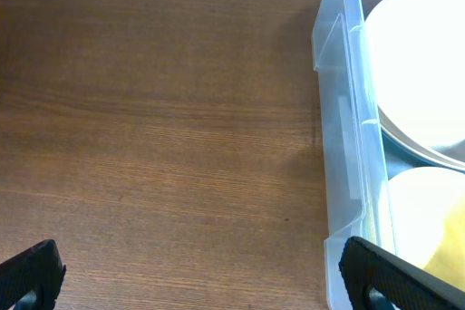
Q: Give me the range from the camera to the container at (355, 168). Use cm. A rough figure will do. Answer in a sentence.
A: It's roughly 21 cm from the lens.
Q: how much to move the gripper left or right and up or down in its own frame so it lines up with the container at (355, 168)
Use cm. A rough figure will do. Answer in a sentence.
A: It's 11 cm right and 3 cm down in the gripper's frame.
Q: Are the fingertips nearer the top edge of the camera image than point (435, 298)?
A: Yes.
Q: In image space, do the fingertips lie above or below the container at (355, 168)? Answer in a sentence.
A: In the picture, the fingertips are below the container at (355, 168).
